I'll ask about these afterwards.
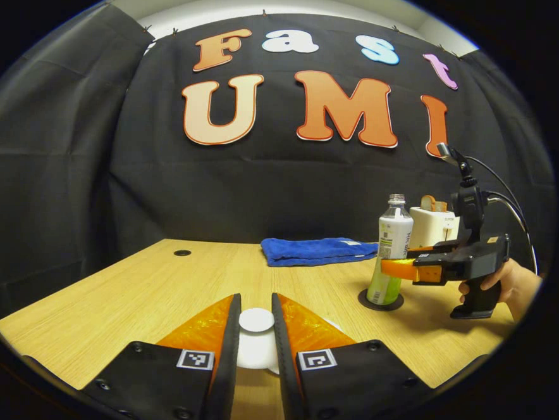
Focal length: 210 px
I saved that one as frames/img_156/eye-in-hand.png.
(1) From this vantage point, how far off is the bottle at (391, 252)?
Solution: ~30.9 centimeters
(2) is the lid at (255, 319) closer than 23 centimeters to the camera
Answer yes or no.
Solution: yes
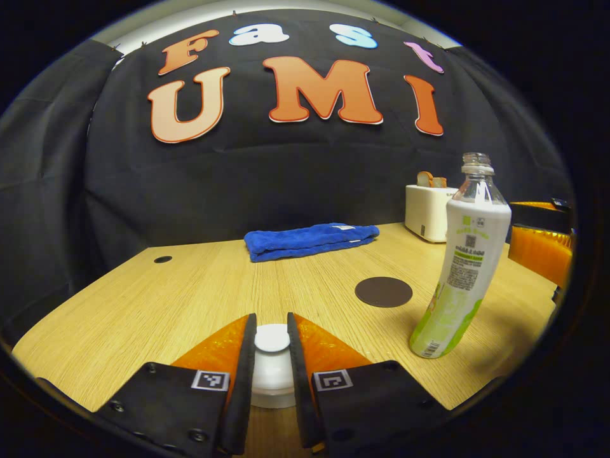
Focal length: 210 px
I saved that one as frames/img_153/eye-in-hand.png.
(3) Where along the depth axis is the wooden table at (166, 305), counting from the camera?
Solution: ~27.6 centimeters
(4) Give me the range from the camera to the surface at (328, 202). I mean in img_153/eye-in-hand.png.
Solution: ~65.7 centimeters
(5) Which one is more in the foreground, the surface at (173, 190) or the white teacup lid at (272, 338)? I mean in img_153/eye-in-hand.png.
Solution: the white teacup lid at (272, 338)
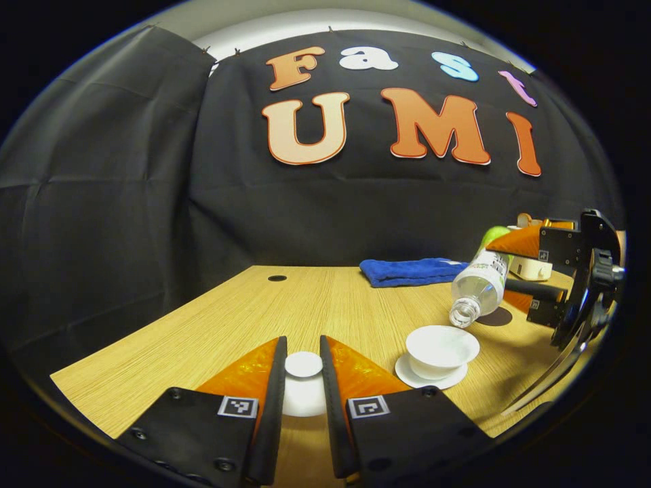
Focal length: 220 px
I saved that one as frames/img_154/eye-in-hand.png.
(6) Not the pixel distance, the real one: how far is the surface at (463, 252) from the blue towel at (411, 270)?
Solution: ~28.9 centimeters
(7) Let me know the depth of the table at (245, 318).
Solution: ~37.1 centimeters
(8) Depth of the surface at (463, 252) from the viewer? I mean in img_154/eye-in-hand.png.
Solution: ~68.3 centimeters
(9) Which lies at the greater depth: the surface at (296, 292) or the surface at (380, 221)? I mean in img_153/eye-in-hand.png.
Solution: the surface at (380, 221)
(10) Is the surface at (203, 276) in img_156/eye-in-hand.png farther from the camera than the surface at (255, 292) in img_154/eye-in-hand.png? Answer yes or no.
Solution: no
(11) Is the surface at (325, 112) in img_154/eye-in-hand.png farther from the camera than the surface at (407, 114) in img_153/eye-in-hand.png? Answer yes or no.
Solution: yes
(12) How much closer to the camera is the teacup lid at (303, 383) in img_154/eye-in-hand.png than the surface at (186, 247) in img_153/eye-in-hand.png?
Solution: 51.1 centimeters
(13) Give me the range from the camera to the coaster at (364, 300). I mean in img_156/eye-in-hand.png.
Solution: ~34.9 centimeters
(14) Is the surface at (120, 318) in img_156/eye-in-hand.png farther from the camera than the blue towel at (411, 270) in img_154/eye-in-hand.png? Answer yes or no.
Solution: no
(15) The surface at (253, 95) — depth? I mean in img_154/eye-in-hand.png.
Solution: ~66.5 centimeters
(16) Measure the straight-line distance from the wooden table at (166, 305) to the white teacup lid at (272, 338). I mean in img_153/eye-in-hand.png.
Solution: ~28.8 centimeters
